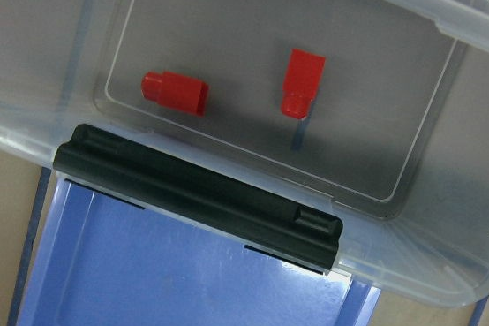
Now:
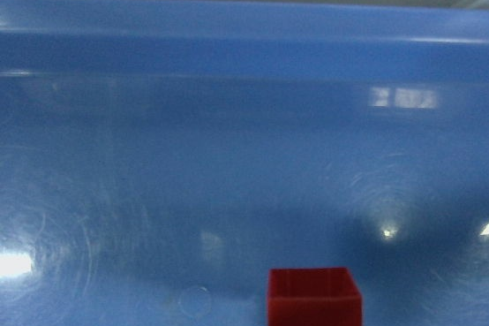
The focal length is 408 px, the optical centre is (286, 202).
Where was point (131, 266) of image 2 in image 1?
[150, 253]
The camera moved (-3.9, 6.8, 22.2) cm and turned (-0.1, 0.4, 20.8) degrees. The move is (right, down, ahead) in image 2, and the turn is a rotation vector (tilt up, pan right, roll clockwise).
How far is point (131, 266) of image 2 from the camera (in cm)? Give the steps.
Same point in image 1: (150, 253)
Lens distortion: small
With the camera's turn undone = (150, 253) rotated by (0.1, -0.4, -20.8) degrees = (174, 298)
Parallax in x = 174 − 131 = 43 px
Pixels from centre = 174 − 286 = -112 px
Depth = (focal length × move right − pixels from centre × move ahead) / parallax = (408 × (-3.9) − (-112) × 22.2) / 43 = (-1591.2 − (-2486.4)) / 43 = 895.2 / 43 = 20.8 cm
